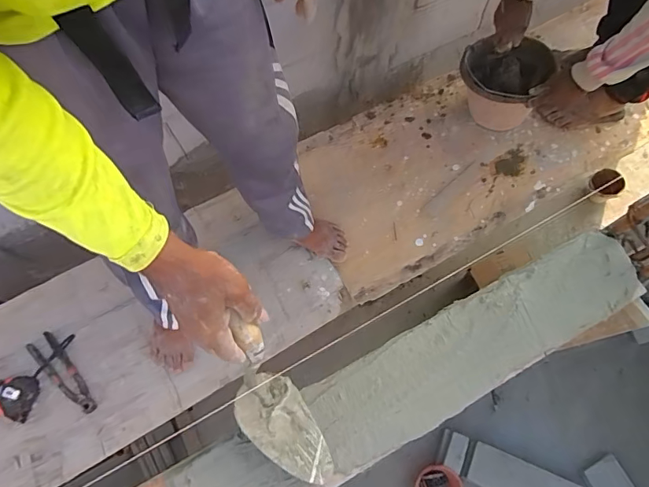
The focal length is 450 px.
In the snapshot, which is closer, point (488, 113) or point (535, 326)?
point (535, 326)

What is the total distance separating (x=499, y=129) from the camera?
1229 mm

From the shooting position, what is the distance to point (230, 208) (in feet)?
3.846

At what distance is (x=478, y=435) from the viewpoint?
8.375 ft

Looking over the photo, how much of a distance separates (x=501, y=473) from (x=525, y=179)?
2022 millimetres

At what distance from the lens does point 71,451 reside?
3.157 ft

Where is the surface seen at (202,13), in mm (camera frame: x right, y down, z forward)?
(-134, -256, 507)

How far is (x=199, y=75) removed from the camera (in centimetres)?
58.2

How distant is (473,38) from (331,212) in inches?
36.88

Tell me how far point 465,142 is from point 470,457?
2004 millimetres

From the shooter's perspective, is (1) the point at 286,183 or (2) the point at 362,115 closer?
(1) the point at 286,183

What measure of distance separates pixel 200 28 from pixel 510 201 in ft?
2.941

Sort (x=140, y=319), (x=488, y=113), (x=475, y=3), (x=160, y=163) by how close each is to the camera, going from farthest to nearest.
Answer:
(x=475, y=3) → (x=488, y=113) → (x=140, y=319) → (x=160, y=163)

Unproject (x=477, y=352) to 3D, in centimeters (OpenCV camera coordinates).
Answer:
(18.3, 13.0, 51.8)

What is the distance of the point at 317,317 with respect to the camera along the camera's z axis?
105.9 centimetres

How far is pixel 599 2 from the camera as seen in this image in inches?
55.28

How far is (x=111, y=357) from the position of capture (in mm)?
1047

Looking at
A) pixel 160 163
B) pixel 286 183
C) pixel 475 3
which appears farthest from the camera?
pixel 475 3

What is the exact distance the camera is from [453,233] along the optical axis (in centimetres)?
111.1

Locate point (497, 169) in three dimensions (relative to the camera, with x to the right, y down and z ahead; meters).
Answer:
(0.472, -0.201, 1.178)

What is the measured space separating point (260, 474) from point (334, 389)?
117 millimetres

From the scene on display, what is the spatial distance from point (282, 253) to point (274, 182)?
314 millimetres

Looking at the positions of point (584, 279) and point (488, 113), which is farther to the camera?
point (488, 113)
